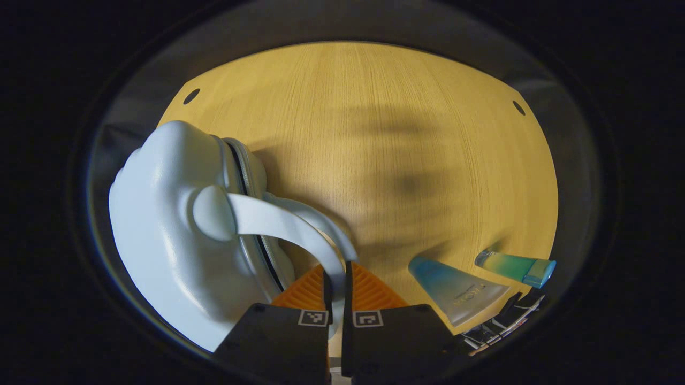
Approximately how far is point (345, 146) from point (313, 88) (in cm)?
10.9

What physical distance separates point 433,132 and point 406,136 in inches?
1.58

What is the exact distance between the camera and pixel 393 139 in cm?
17.3

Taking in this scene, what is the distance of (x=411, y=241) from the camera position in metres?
0.16

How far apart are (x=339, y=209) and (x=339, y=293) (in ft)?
0.29

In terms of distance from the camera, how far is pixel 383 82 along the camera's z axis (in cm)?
18.2

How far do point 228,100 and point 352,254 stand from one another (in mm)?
291

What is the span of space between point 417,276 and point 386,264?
37 millimetres

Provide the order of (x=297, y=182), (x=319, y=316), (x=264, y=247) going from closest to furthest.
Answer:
(x=319, y=316), (x=264, y=247), (x=297, y=182)

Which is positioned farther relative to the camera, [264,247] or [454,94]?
[454,94]

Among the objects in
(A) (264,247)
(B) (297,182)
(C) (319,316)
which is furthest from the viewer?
(B) (297,182)

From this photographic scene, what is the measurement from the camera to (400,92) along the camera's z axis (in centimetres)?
18.0

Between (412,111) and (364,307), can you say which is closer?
(364,307)

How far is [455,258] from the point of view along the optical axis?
161 mm

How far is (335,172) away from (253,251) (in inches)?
4.39

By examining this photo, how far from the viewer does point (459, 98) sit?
18.2cm

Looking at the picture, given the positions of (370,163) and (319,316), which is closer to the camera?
(319,316)

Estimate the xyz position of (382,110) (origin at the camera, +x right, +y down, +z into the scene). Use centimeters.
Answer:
(4.7, -11.5, 17.7)

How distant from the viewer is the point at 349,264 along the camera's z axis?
0.13 m

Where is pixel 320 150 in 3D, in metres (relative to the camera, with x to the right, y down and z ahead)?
(-0.023, -0.054, 0.172)

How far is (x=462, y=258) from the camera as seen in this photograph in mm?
161

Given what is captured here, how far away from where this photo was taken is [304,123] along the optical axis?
0.574ft

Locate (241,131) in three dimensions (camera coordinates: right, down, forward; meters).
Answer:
(-0.128, -0.091, 0.174)
